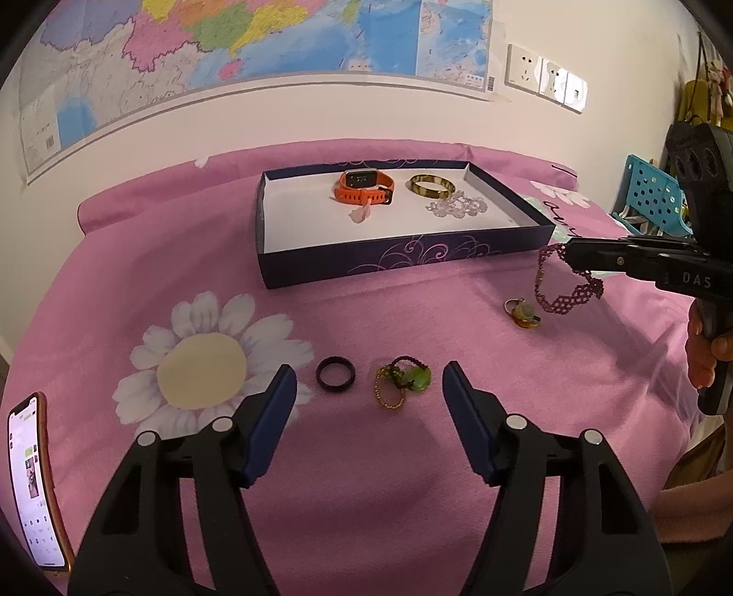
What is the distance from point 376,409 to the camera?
0.14 meters

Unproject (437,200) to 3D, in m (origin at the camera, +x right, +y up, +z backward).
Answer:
(0.083, 0.117, -0.324)

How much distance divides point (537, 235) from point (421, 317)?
172 millimetres

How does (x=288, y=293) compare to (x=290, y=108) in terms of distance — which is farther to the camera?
(x=290, y=108)

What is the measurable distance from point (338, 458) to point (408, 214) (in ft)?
0.81

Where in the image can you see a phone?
(35, 482)

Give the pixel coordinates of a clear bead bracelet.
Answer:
(456, 205)

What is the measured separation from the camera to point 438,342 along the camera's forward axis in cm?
17.6

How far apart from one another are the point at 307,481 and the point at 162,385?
0.353ft

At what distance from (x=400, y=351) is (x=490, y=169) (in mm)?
440

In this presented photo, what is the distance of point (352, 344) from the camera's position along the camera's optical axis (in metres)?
0.17

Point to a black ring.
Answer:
[336, 374]

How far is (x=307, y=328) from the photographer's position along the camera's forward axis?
0.18 m

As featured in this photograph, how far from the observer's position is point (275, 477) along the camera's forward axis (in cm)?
10.9

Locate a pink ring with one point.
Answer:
(361, 213)

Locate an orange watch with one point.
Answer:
(364, 186)

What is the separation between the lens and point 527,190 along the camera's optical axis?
0.39m

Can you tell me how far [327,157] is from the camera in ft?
1.25

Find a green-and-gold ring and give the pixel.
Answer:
(522, 313)

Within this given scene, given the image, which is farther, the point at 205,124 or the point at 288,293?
the point at 205,124

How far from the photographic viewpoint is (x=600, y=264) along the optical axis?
0.442 ft

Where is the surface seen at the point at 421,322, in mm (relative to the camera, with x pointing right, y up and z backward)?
(35, -18, -189)

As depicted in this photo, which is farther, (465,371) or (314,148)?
(314,148)
